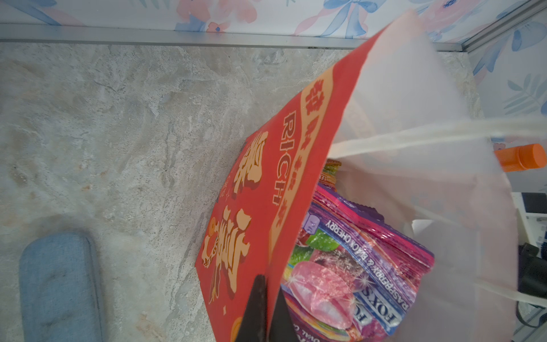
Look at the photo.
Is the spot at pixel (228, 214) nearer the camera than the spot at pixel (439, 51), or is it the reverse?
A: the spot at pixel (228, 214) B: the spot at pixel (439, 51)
A: the spot at pixel (228, 214)
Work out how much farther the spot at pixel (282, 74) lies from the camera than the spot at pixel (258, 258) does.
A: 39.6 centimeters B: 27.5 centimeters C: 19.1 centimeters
B: 27.5 centimeters
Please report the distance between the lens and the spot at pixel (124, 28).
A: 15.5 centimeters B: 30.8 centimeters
B: 30.8 centimeters
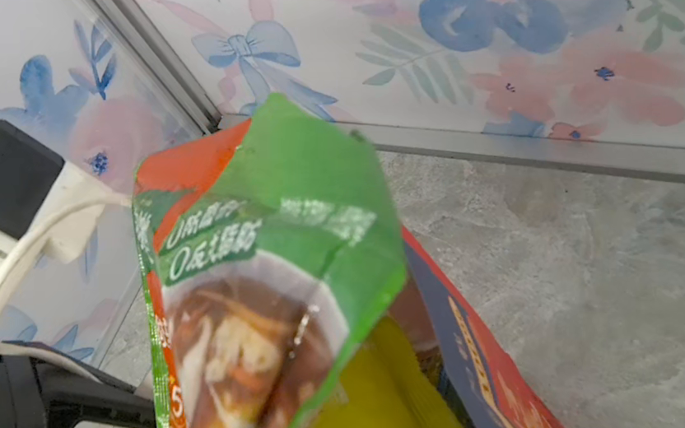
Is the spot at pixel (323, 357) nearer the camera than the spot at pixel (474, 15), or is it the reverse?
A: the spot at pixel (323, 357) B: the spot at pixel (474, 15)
A: the spot at pixel (323, 357)
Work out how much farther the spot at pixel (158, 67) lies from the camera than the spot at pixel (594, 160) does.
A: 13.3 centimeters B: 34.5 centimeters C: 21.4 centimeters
A: 13.3 centimeters
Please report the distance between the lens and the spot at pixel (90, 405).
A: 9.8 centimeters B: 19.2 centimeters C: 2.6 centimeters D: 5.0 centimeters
B: 19.2 centimeters
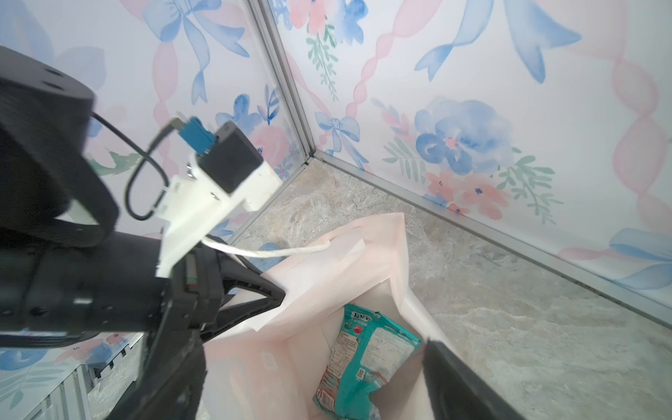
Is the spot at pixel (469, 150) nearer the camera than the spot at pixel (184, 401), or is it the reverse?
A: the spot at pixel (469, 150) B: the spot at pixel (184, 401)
B: the spot at pixel (184, 401)
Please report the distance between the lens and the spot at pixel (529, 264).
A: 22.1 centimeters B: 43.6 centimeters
B: 43.6 centimeters
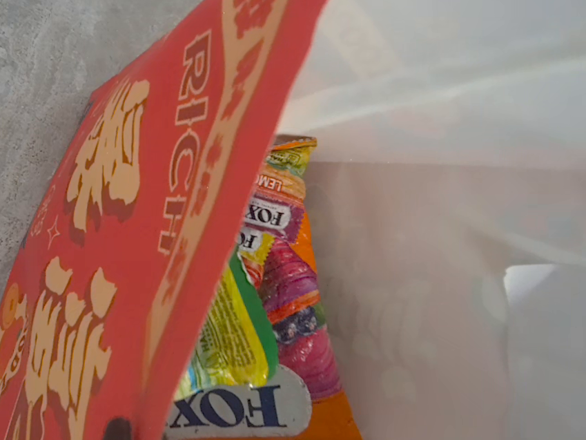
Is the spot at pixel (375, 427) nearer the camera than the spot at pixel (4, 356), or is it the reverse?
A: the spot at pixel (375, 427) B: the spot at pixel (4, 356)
B: the spot at pixel (4, 356)
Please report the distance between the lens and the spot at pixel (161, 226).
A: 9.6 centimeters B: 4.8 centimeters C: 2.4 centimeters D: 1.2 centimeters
A: 9.6 centimeters
